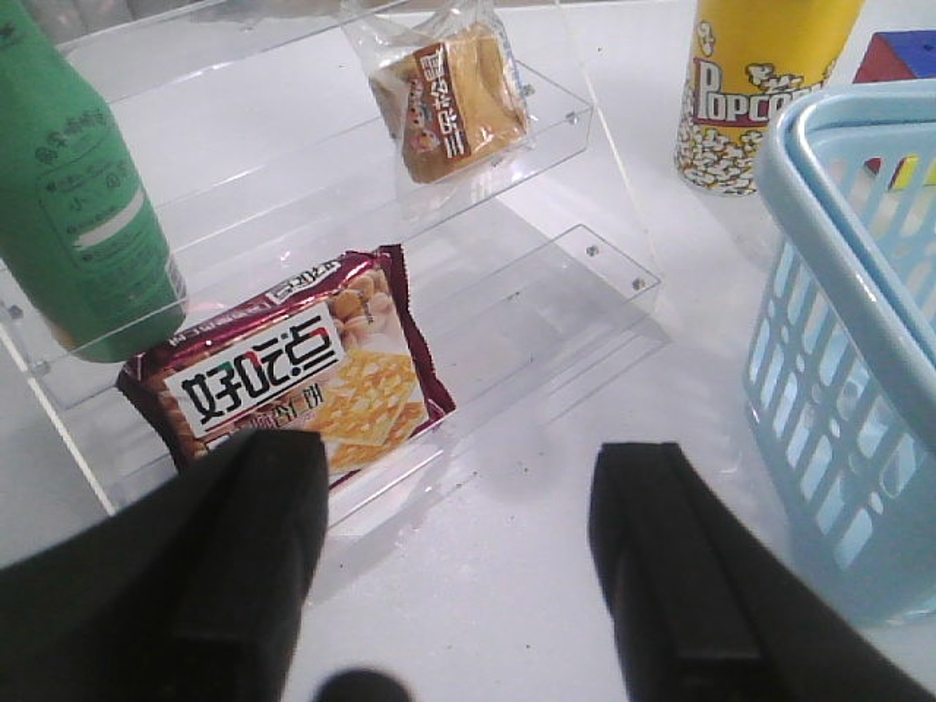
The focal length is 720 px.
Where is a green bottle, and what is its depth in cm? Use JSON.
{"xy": [82, 242], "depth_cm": 29.9}
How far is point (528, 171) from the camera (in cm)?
45.2
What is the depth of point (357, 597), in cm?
37.6
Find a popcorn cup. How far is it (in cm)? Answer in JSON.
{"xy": [762, 54], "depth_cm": 49.4}
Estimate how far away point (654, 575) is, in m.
0.081
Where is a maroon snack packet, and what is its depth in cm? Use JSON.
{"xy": [323, 354], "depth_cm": 35.7}
